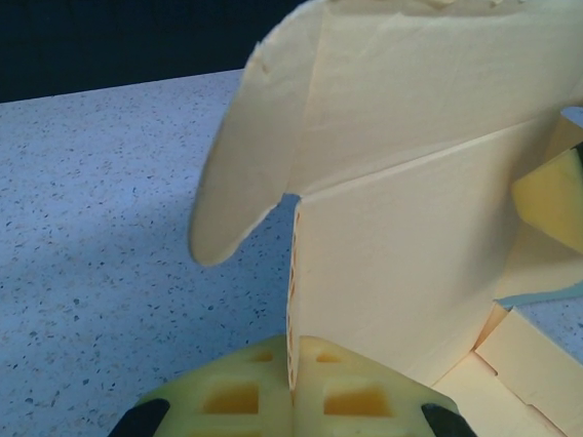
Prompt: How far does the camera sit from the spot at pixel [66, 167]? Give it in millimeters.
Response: 324mm

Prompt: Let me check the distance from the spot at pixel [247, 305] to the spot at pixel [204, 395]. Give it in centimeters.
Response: 18.0cm

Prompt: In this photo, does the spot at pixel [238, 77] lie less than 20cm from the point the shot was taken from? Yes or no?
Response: no

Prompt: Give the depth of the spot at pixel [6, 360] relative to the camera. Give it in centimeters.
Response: 20.8cm

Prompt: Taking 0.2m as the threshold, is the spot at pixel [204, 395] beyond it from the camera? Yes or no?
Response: no

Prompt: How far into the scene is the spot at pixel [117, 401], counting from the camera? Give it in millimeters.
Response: 199mm

